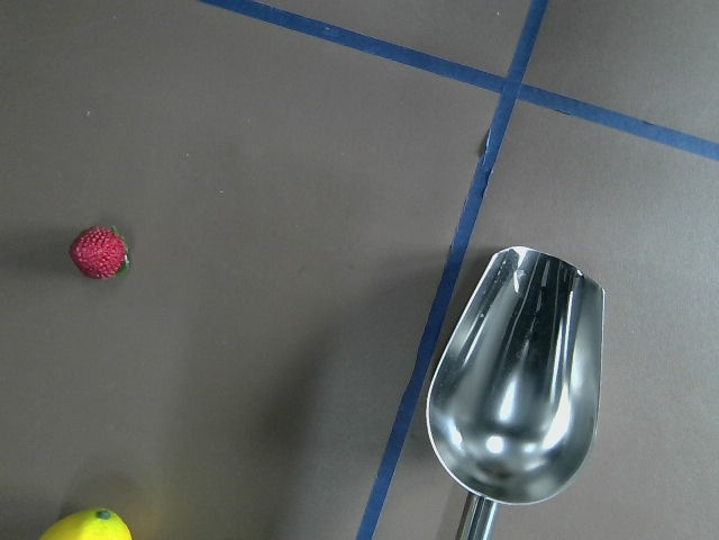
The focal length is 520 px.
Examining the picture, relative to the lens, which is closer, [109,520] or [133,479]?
[109,520]

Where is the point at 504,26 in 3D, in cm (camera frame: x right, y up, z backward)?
(9.0, 15.0, -32.3)

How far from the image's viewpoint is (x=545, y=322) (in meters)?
0.311

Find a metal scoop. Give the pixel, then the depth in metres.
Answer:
(517, 383), 0.308 metres

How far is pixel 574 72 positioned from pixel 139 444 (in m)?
0.368

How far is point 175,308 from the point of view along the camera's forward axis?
339 mm

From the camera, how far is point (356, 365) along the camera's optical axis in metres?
0.336

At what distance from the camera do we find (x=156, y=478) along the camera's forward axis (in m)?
0.344

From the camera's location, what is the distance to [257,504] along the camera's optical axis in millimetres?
342

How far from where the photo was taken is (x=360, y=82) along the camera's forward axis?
32.8 cm

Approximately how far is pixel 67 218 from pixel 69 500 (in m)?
0.188

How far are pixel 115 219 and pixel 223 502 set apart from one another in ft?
0.651

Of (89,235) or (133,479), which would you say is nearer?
(89,235)

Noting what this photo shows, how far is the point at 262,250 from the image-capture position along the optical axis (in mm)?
335

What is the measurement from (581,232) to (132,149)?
29.2 cm

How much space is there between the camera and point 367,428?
1.105 ft

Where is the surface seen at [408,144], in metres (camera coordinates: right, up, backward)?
(0.030, 0.078, -0.329)
